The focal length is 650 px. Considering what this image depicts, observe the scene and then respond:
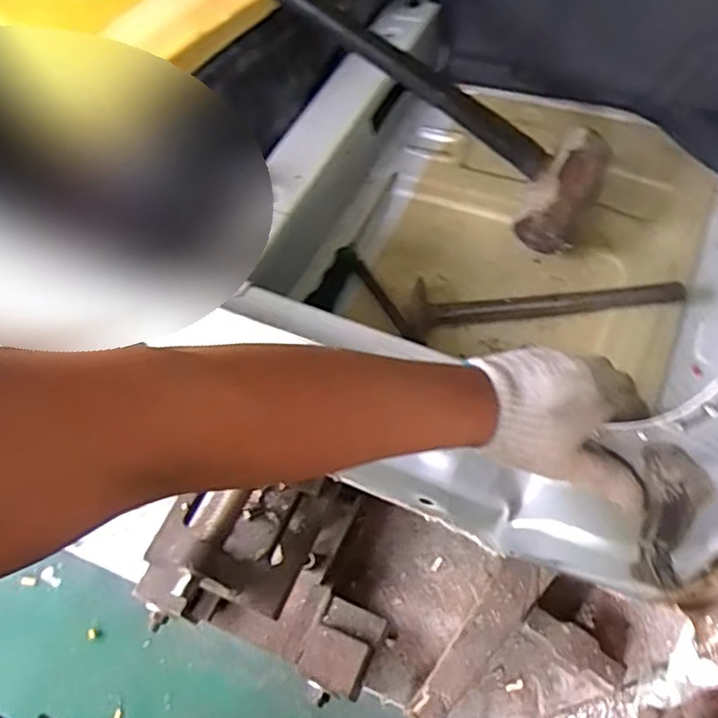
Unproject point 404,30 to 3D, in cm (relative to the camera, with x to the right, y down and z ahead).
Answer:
(6.5, -45.8, 91.2)

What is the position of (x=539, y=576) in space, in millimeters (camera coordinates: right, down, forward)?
(249, 297, 868)

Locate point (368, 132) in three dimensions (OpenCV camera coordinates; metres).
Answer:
(0.015, -0.293, 0.847)

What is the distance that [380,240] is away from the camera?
82.6 centimetres

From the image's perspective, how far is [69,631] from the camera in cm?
147.9

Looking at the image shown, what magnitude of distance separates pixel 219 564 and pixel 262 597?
6.1cm

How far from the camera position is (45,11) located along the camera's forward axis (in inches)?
29.00

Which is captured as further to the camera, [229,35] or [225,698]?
[225,698]

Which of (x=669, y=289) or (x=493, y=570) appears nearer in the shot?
(x=669, y=289)

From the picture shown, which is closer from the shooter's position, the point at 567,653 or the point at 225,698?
the point at 567,653

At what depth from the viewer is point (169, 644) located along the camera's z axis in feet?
4.76

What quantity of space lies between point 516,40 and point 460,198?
0.26m

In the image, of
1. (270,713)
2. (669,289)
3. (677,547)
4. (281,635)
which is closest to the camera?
(677,547)

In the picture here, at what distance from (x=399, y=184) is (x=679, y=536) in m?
0.59

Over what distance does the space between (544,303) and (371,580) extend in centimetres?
48.4

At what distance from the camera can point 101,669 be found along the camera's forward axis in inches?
56.65

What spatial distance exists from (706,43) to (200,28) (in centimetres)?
60.0

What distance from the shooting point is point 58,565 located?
154.0cm

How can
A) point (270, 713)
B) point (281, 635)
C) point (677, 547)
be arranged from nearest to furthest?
point (677, 547)
point (281, 635)
point (270, 713)

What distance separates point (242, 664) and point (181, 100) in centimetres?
115.8

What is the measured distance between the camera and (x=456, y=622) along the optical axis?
0.89 meters

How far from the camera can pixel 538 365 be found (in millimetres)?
481

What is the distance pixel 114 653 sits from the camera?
1456mm
